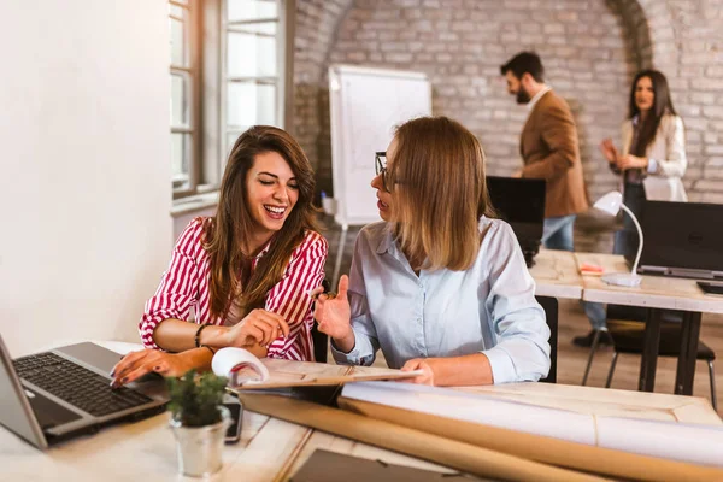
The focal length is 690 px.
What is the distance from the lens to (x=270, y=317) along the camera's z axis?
1380 mm

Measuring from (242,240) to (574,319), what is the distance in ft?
11.4

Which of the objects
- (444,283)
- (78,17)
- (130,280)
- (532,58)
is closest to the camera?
(444,283)

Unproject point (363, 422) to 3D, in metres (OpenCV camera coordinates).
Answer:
(0.00, 0.28, 1.05)

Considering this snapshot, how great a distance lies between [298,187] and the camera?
5.87 feet

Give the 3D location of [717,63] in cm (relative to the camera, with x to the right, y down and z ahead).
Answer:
(233, -116, 452)

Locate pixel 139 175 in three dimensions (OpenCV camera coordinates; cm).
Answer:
(-93, -28, 290)

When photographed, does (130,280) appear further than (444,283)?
Yes

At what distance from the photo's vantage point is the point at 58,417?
106 cm

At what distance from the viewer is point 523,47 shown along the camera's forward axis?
496 centimetres

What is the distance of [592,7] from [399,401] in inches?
178

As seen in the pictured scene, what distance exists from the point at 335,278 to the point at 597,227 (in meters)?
1.92

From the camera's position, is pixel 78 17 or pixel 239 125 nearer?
pixel 78 17

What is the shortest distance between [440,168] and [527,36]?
12.7 ft

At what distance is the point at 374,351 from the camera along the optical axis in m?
1.60

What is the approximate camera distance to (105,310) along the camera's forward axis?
9.01 ft

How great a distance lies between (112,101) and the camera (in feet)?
8.81

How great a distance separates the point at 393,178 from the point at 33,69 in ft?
4.68

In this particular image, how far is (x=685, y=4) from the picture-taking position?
4.48 m

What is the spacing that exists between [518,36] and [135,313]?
3403 millimetres

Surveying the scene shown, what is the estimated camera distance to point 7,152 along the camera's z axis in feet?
7.10

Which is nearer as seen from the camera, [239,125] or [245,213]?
[245,213]

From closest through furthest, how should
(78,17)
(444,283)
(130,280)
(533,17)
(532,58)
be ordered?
(444,283) → (78,17) → (130,280) → (532,58) → (533,17)
